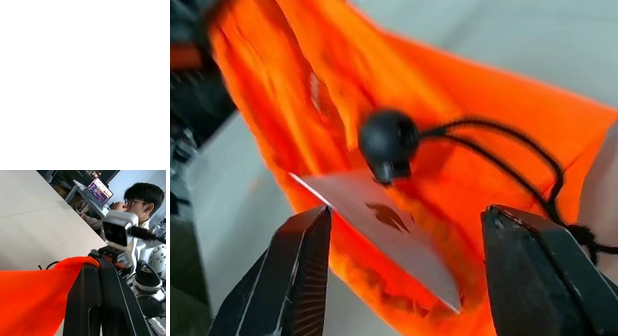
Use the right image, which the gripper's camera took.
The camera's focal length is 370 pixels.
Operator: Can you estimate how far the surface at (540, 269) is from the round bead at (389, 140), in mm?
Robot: approx. 71 mm
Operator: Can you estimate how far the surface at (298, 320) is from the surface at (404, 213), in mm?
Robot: approx. 95 mm
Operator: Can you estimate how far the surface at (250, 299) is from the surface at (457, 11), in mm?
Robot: approx. 385 mm
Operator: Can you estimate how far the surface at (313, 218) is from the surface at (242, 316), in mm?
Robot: approx. 30 mm
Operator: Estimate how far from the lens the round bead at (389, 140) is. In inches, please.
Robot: approx. 5.0 in
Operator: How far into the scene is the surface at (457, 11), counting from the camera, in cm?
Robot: approx. 38.8 cm
